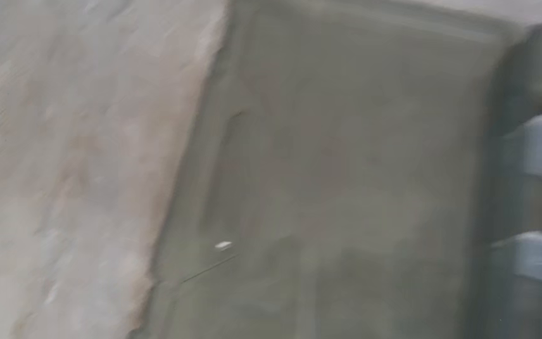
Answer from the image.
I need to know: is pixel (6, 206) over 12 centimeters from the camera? Yep.
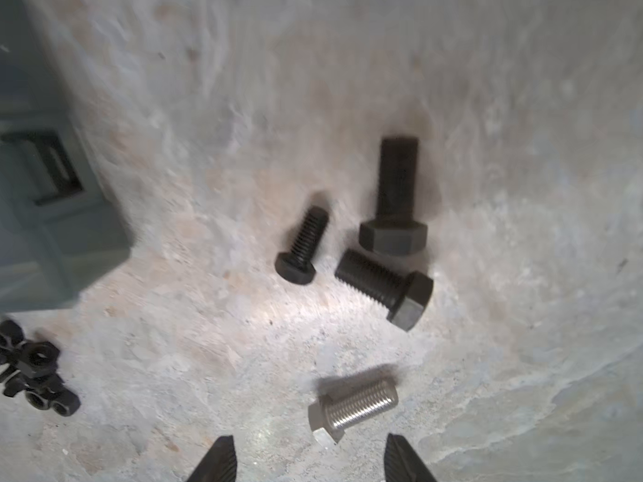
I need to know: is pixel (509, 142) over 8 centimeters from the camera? Yep.
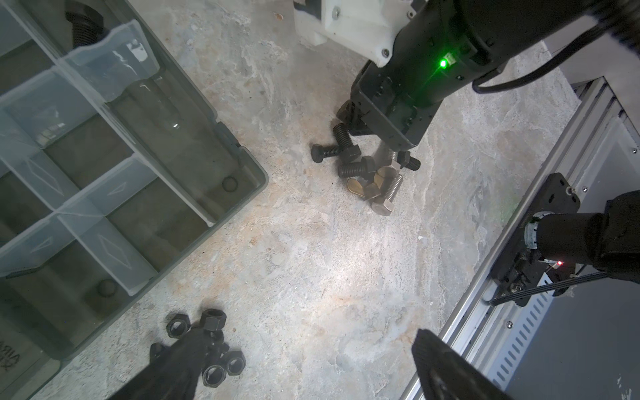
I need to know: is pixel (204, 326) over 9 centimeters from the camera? Yep.
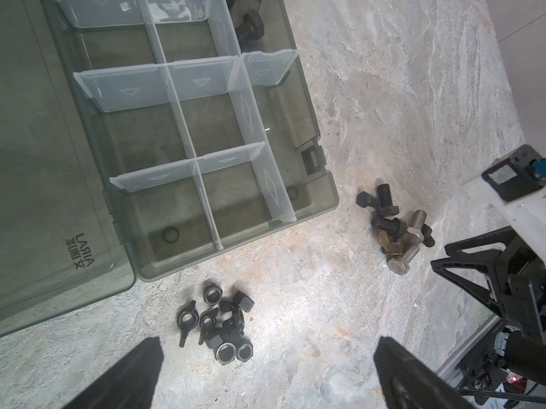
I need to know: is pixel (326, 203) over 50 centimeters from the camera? Nope.
